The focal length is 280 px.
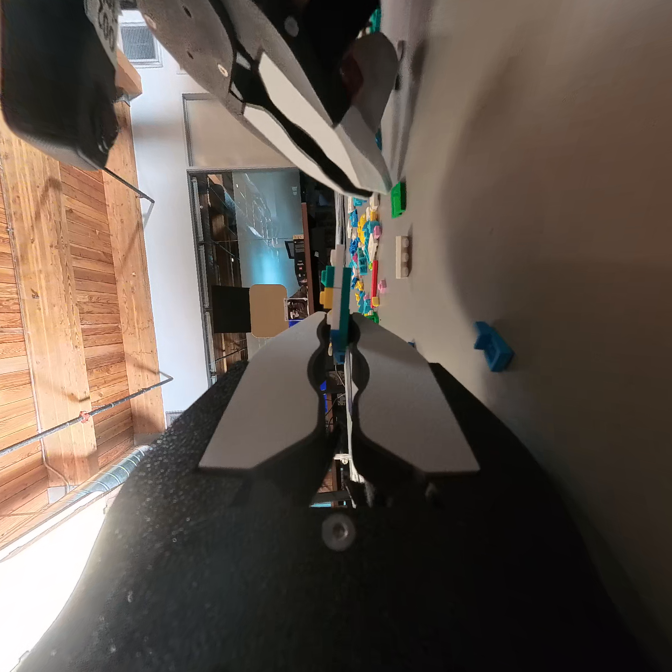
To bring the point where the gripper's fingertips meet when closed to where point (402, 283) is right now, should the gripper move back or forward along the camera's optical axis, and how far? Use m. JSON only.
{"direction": "forward", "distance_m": 0.039}

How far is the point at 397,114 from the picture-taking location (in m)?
0.173

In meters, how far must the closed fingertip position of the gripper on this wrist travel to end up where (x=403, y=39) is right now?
0.156

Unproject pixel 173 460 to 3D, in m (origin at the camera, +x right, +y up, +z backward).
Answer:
(-0.037, -0.029, -0.065)

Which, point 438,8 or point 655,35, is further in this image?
point 438,8

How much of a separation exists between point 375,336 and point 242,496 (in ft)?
0.225

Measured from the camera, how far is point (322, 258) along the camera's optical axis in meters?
1.808

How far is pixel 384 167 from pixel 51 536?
2.806ft

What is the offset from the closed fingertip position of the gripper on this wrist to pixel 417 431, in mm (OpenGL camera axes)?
(20, -34, 72)

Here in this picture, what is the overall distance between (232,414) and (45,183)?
12.352 feet

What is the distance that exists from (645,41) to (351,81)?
128 mm

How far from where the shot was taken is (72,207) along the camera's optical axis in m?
3.147

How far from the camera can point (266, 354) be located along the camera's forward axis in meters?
0.098

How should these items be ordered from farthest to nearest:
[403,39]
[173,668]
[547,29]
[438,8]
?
[403,39]
[438,8]
[547,29]
[173,668]

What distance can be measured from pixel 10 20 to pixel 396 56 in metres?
0.157

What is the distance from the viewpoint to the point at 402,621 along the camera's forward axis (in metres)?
0.040

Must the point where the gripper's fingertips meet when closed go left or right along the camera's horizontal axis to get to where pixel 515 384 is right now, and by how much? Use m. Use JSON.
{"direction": "right", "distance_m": 0.051}

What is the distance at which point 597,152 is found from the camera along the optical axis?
5.3 cm

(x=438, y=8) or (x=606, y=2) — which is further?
(x=438, y=8)

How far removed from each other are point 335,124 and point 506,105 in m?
0.085

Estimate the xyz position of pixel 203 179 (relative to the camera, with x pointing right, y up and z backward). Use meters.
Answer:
(-1.825, 2.157, -3.874)

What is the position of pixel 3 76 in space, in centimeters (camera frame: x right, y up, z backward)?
(-11.8, 9.2, -10.0)

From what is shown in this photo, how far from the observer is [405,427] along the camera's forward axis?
0.073 meters

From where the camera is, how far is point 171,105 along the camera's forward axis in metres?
3.721

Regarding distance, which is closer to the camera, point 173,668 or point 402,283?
point 173,668

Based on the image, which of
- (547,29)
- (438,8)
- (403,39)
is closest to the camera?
(547,29)

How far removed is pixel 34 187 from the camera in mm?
2486
